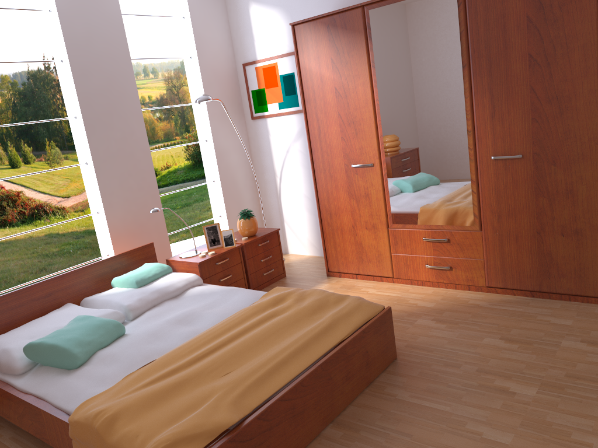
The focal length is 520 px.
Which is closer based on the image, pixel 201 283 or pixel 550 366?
pixel 550 366

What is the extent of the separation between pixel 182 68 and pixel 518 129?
4428 millimetres

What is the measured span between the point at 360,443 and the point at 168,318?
135cm

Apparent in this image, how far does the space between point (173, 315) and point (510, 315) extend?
1.99 m

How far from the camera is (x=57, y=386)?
7.76 ft

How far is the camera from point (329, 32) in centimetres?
366

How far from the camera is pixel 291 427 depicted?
2086 millimetres

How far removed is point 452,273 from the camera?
358 centimetres

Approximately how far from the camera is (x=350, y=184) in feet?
12.8

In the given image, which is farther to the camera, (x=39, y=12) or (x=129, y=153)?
(x=39, y=12)

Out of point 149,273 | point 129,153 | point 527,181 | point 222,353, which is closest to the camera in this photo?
point 222,353

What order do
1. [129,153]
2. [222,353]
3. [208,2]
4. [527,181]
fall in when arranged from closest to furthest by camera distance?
[222,353]
[527,181]
[129,153]
[208,2]

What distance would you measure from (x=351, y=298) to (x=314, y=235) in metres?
2.04

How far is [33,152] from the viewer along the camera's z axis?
5424mm

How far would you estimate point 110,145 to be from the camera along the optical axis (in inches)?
153

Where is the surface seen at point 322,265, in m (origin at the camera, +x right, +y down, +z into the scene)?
(0.21, 0.36, 4.59)

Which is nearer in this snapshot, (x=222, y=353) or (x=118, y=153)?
(x=222, y=353)

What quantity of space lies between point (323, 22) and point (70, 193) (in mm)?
3545

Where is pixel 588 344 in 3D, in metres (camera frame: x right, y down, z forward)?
(1.47, 0.61, 2.63)

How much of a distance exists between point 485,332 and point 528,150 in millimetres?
1097

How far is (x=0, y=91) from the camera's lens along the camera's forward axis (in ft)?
17.0

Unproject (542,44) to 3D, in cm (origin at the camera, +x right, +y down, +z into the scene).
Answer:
(135, -100, 287)

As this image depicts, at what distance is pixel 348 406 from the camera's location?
7.90ft
